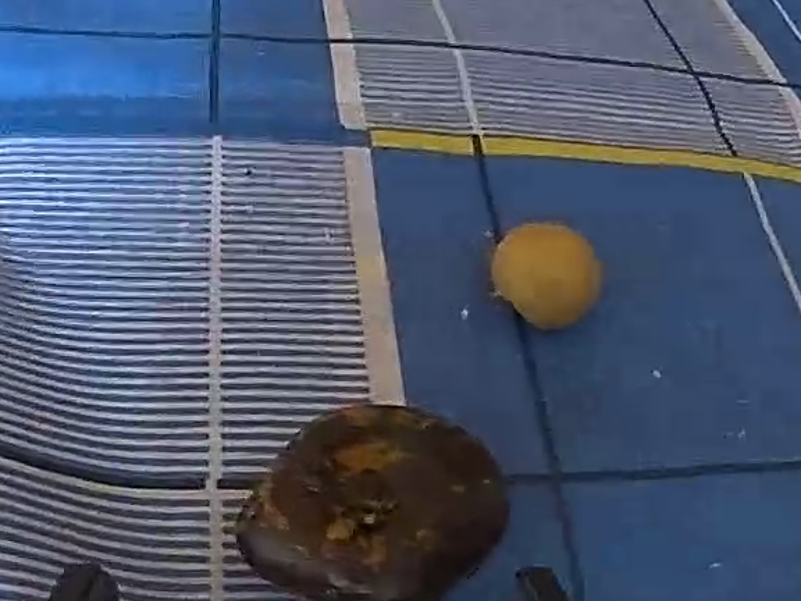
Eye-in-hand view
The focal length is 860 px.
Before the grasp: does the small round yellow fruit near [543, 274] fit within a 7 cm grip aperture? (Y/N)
Y.
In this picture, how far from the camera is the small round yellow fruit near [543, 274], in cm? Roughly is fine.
Its depth is about 20 cm.
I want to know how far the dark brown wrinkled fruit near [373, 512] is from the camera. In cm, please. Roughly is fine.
Depth: 15 cm.
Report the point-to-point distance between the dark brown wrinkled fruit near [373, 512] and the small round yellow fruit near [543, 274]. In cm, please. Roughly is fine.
roughly 8 cm
